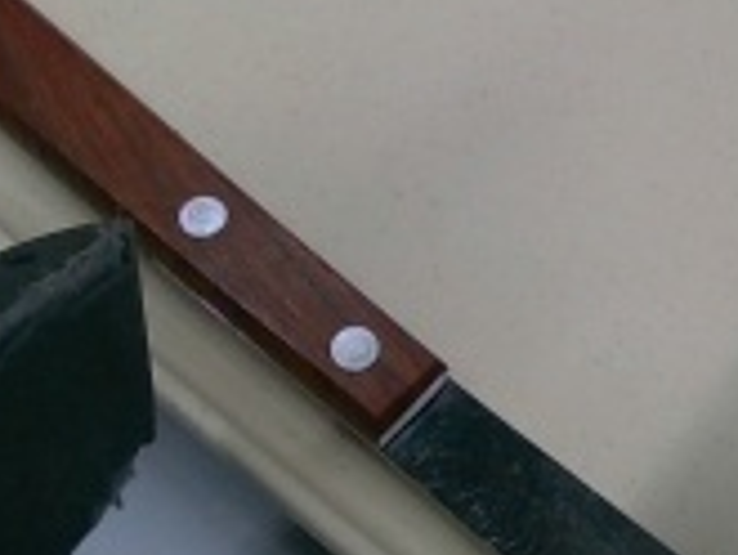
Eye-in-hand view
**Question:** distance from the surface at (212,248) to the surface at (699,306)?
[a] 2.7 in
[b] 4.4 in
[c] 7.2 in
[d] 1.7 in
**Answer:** a

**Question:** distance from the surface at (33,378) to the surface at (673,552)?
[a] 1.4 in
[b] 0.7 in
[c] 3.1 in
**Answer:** c

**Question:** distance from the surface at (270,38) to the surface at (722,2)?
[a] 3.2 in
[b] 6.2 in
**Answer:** a

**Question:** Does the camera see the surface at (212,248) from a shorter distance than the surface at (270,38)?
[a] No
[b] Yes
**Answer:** b

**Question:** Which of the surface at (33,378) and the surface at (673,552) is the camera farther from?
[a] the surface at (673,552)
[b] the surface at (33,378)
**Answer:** a

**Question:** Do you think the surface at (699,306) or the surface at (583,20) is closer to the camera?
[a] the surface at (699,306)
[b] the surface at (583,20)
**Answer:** a

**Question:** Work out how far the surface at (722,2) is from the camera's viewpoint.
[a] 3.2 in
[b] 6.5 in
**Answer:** b

